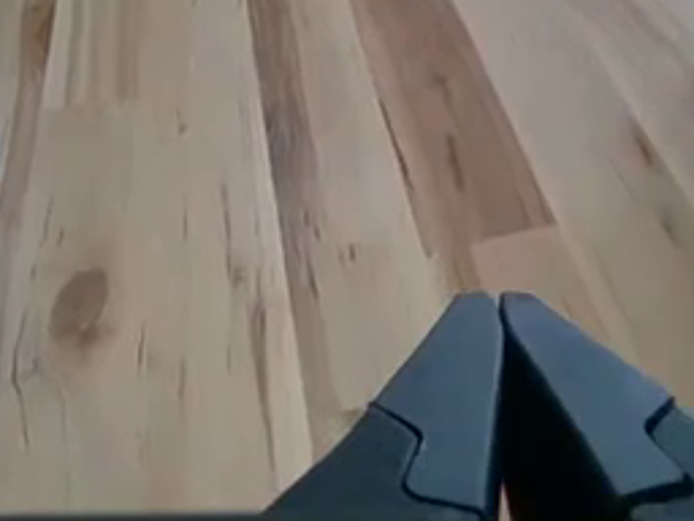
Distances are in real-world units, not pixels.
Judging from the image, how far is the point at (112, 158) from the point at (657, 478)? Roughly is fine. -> 299 mm
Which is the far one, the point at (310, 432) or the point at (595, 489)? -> the point at (310, 432)
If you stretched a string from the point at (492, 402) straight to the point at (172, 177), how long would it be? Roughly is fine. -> 262 mm
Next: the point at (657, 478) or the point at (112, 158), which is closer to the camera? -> the point at (657, 478)
